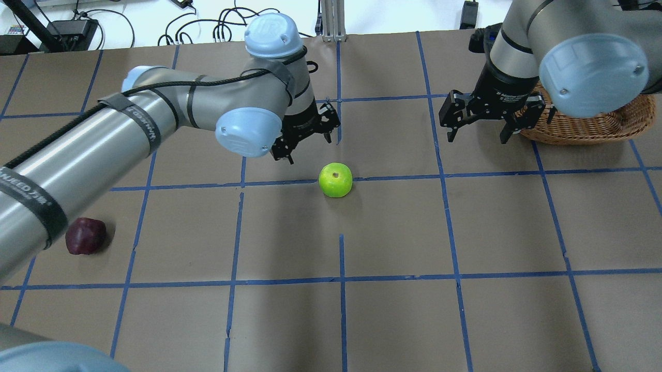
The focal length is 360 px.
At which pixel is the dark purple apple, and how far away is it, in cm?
(84, 235), 79.2 cm
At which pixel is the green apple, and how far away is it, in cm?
(335, 180), 81.2 cm
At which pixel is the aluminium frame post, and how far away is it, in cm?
(333, 28), 102.6 cm
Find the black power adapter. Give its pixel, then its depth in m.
(469, 15), 1.155 m
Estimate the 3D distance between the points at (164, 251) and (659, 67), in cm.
88.8
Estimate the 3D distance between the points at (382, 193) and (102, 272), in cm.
67.3
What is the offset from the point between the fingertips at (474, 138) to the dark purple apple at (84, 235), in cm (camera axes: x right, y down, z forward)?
-79.5, 19.3, 15.3
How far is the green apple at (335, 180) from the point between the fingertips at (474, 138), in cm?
30.7
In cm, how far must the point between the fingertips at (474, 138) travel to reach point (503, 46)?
21.1
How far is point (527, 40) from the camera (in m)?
0.391
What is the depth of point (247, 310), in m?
0.769
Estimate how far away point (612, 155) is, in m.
0.870
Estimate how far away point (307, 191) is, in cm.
87.3
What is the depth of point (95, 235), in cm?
80.8
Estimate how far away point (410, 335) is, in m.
0.735
